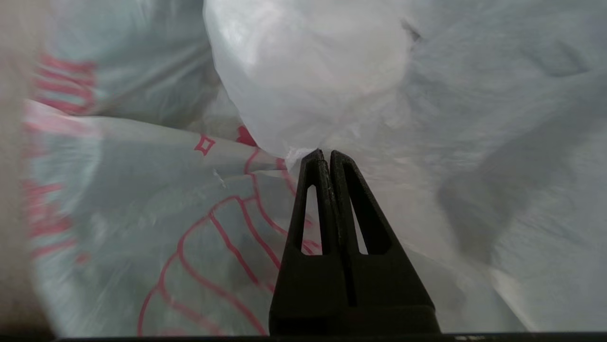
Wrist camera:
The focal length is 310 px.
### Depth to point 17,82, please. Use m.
0.379m

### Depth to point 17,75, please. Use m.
0.378m

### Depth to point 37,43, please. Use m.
0.372m

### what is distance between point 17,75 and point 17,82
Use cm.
0.8cm

